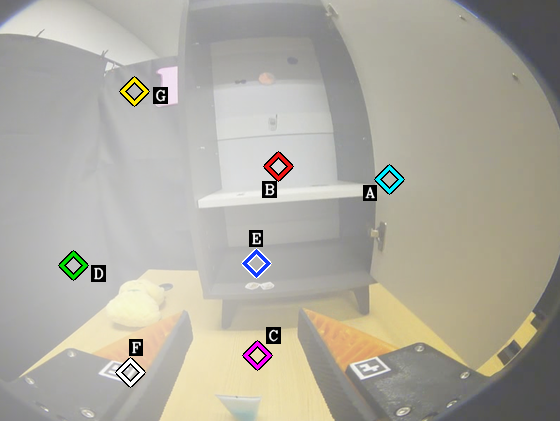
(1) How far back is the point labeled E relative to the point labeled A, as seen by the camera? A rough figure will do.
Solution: approximately 17 cm
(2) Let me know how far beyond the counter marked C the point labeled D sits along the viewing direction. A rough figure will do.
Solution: approximately 25 cm
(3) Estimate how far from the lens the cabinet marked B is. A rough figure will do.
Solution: approximately 65 cm
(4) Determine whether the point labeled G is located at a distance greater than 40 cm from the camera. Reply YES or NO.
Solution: YES
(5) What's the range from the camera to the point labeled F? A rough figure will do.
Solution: approximately 5 cm
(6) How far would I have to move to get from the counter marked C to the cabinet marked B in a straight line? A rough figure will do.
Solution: approximately 54 cm
